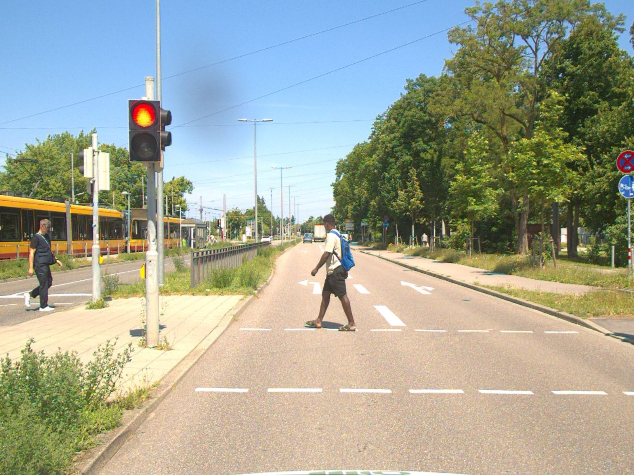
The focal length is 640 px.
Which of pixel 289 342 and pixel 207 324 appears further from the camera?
pixel 207 324

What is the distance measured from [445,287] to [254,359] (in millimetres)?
11618

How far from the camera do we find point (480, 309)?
13070mm

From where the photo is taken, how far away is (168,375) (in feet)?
22.0

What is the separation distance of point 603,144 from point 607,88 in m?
4.49

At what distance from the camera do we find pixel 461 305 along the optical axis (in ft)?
45.8

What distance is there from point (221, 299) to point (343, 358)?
658cm

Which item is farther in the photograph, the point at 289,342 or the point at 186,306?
the point at 186,306

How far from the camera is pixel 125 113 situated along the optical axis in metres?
7.88

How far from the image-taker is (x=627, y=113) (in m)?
33.6

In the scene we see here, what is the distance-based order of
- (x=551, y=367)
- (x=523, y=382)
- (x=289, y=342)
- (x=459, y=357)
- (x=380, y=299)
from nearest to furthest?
(x=523, y=382)
(x=551, y=367)
(x=459, y=357)
(x=289, y=342)
(x=380, y=299)

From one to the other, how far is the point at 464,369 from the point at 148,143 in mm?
4642

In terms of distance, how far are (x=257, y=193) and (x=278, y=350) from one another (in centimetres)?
3445

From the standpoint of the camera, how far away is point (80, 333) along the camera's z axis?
30.3ft

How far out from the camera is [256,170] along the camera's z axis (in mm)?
42247

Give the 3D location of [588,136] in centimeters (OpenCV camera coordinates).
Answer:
(1559, -551, 3649)

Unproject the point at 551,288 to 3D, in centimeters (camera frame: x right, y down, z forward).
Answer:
(611, 126, 1658)

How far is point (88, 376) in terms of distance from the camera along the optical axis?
177 inches

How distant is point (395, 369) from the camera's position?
7286mm

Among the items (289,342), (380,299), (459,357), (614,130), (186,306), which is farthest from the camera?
(614,130)

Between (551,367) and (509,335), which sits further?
(509,335)

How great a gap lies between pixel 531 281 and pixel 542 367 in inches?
488

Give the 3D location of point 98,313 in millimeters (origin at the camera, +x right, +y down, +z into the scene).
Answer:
(-4077, 1345, 11975)
